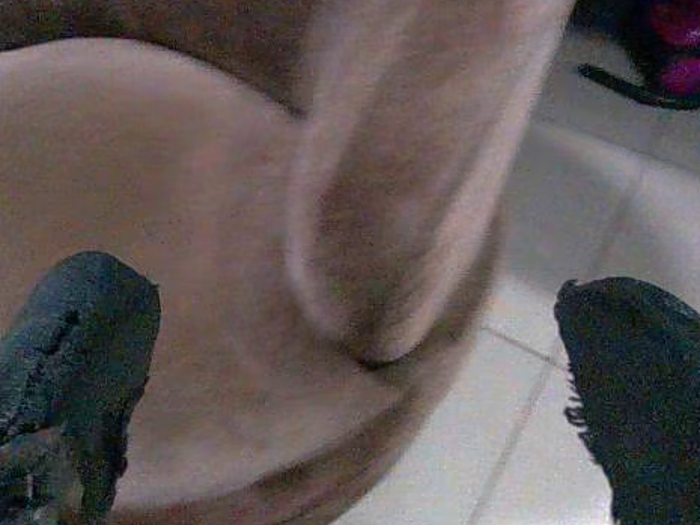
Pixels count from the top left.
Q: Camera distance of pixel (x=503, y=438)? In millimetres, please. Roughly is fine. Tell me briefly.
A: Around 859 mm.
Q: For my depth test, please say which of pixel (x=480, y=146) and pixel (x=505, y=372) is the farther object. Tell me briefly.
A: Pixel (x=505, y=372) is deeper.
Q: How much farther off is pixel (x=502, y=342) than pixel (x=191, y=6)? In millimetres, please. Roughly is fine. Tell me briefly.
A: It's 250 mm deeper.
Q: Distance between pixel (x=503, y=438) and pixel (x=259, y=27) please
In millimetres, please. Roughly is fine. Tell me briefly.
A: My estimate is 619 mm.
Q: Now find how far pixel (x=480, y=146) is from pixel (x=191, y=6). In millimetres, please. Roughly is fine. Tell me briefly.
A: Around 496 mm, point to point.
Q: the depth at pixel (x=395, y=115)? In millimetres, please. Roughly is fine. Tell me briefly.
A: Estimated at 365 mm.
